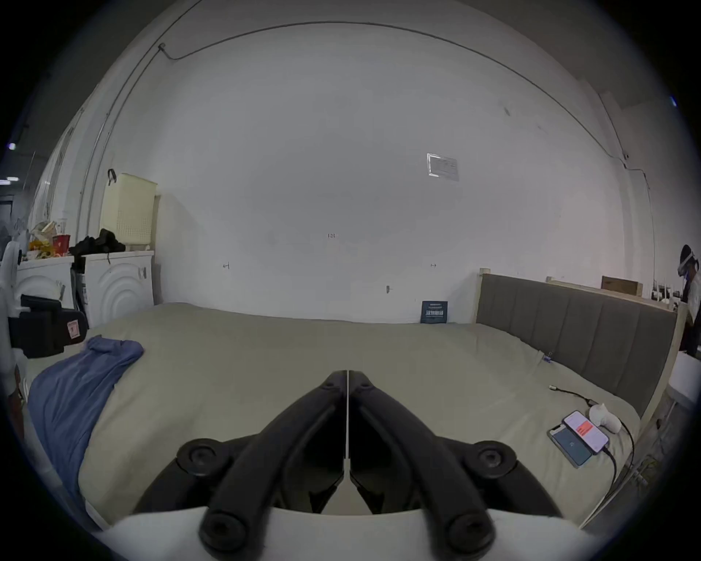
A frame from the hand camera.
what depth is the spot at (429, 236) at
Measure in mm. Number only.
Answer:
1143
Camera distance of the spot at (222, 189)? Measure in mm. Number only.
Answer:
1067
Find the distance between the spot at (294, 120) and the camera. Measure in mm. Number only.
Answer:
1036
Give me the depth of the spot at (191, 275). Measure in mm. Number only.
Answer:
1116
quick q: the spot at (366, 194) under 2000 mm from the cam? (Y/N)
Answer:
Y.
